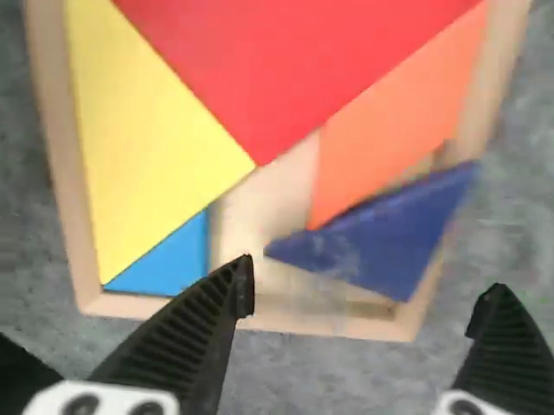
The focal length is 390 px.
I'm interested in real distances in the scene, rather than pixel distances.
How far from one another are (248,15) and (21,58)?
6.7cm

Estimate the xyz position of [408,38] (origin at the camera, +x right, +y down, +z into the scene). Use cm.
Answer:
(3.5, -4.3, 10.2)

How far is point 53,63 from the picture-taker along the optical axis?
112mm

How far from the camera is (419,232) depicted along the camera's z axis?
127 millimetres

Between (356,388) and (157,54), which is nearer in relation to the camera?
(157,54)

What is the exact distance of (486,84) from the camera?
0.109 meters

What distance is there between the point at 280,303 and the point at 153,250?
2.01 inches

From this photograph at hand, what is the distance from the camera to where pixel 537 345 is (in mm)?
88

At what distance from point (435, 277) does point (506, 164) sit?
4.5cm

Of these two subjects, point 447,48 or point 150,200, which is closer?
point 447,48

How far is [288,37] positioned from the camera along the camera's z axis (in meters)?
0.103

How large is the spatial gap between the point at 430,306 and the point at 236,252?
7.8 cm

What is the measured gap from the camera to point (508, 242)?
13.7cm

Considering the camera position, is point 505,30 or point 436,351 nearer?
point 505,30

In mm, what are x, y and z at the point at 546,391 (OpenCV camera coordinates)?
(54, 37, 77)

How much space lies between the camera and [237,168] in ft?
0.397

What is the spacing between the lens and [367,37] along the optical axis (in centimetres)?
10.2
